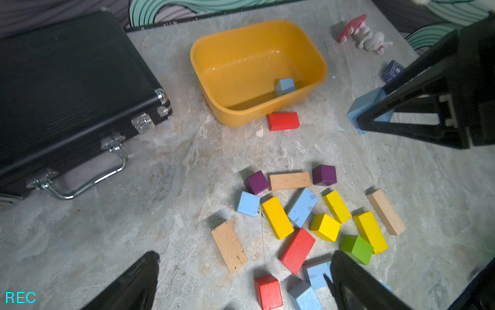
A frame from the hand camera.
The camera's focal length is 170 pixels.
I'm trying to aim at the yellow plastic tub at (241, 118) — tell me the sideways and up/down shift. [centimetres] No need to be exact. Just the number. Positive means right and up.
0, 1
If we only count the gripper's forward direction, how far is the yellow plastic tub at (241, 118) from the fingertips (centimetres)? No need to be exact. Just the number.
23
